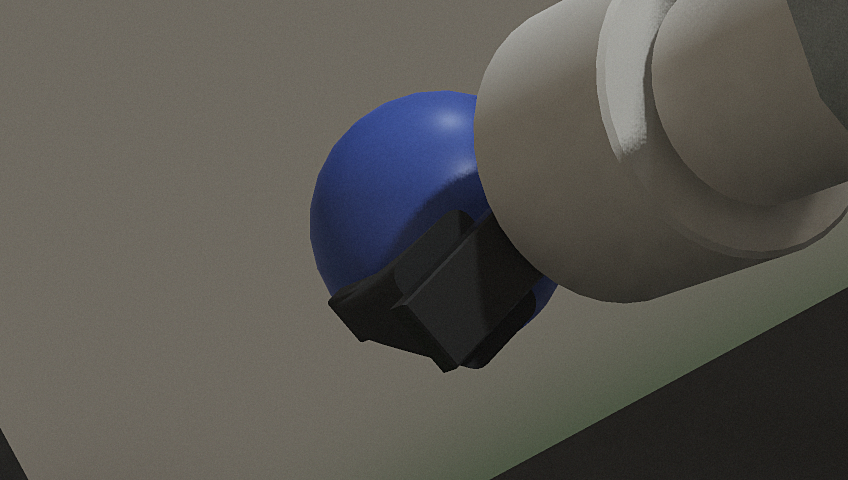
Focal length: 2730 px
Compute the norm of the vector from the surface at (573, 22) to the surface at (819, 137).
A. 3.5 inches
B. 2.4 inches
C. 5.0 inches
B
Find the real distance, not the image one, between the surface at (405, 207) and the surface at (345, 136).
A. 1.1 inches
B. 0.7 inches
C. 1.8 inches
D. 0.4 inches
A
For this image, determine the depth of the surface at (677, 453).
A. 89.6 inches
B. 182.9 inches
C. 373.3 inches
D. 43.9 inches
B
Depth reading at the surface at (573, 22)?
A. 161.3 inches
B. 39.2 inches
C. 19.3 inches
D. 79.5 inches
C
